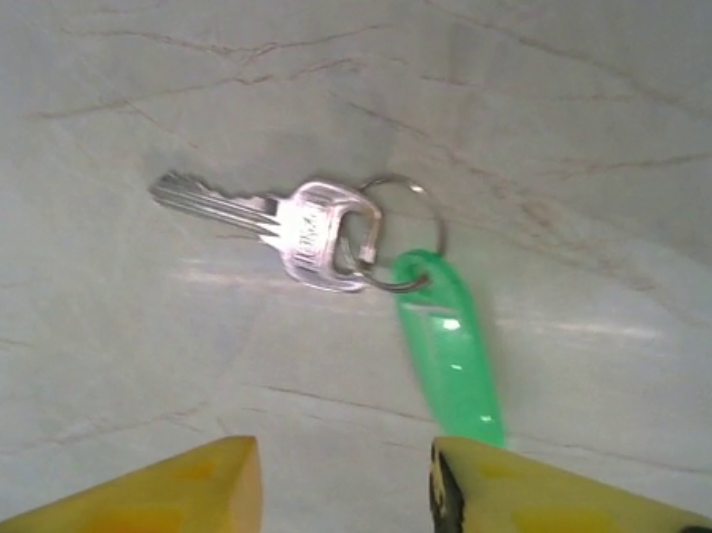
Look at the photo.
Work out how much the end effector should move sideways and vertically to point at the silver key seen at (294,226).
Left: 10mm / up: 15mm.
